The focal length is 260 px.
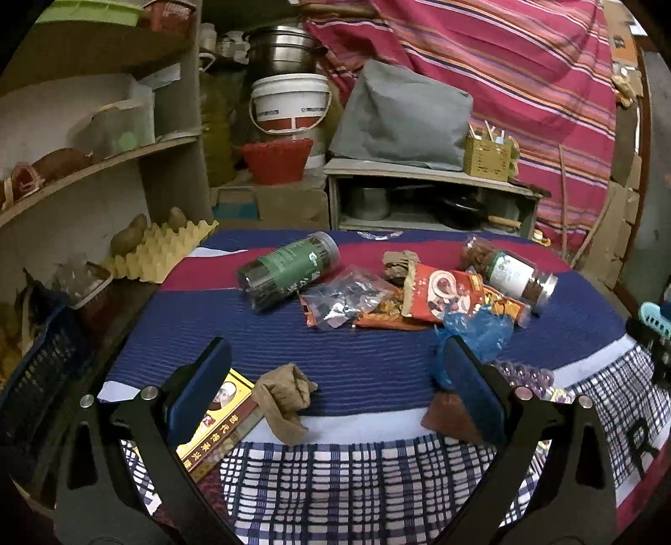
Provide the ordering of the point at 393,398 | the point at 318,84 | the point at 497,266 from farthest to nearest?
the point at 318,84, the point at 497,266, the point at 393,398

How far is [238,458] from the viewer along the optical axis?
0.478 feet

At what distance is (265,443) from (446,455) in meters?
0.137

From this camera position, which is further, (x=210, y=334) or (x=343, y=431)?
(x=210, y=334)

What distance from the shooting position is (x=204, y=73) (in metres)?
0.601

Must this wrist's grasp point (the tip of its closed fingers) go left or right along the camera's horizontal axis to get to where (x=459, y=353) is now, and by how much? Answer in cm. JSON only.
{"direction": "right", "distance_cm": 5.1}

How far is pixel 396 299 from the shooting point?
0.289m

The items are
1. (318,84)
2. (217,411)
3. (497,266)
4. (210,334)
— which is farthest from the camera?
(318,84)

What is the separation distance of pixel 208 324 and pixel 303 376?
155 millimetres

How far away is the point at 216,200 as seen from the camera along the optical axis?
69.3 centimetres

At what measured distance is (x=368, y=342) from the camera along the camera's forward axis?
9.91 inches

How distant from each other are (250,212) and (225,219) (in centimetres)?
8.8

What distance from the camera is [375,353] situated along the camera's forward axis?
240 millimetres

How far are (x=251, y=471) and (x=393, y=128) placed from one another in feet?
2.946

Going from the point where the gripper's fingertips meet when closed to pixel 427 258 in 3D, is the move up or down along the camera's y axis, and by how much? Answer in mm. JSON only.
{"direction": "up", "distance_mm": 48}

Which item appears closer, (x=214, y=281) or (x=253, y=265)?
(x=253, y=265)

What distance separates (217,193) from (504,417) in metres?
0.790

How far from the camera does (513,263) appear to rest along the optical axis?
278 mm

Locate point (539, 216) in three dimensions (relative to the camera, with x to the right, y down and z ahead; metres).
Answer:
(1.121, -0.282, 1.086)

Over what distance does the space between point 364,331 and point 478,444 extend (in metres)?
0.162

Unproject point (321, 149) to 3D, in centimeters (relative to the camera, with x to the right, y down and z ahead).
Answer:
(-5.6, -44.7, 91.8)

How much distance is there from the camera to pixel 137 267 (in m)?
0.488

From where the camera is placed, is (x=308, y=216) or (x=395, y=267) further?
(x=308, y=216)

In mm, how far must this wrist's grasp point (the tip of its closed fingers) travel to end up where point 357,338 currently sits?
133

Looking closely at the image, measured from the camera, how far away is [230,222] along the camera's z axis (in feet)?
2.334

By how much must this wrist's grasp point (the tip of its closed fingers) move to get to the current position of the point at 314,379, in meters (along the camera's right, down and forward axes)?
(-0.019, 0.065, 0.085)

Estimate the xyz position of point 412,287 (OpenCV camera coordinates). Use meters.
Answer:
(0.086, 0.023, 0.281)
